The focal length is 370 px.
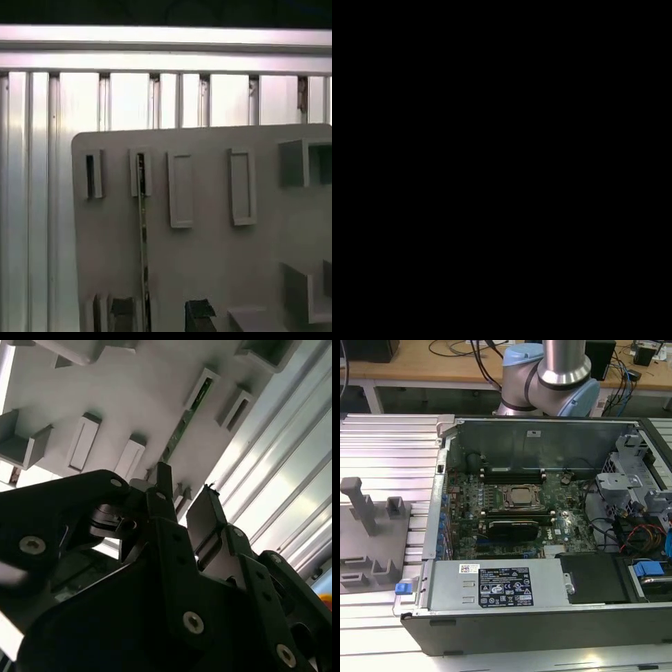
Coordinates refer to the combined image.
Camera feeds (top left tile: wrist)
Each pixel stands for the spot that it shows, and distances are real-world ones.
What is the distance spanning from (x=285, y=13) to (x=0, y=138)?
3.640ft

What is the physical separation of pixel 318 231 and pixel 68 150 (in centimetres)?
20.7

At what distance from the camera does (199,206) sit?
284 millimetres

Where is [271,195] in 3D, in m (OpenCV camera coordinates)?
(0.082, 0.024, 0.291)

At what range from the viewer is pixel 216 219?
0.286 m

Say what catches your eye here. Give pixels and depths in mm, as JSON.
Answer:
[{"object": "grey holder plate", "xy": [211, 261], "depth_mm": 285}]

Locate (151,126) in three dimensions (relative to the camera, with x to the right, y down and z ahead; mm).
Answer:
(-12, -31, 292)

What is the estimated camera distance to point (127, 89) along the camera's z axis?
0.291 meters

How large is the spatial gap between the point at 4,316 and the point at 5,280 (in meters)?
0.029

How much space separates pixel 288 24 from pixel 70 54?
1.048 m

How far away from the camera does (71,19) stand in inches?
43.24

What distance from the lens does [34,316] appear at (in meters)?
0.280

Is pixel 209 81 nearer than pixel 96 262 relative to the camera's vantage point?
No

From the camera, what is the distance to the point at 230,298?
0.286 meters

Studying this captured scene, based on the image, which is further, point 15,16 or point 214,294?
point 15,16

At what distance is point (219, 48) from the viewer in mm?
299

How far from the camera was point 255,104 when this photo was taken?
30.1cm
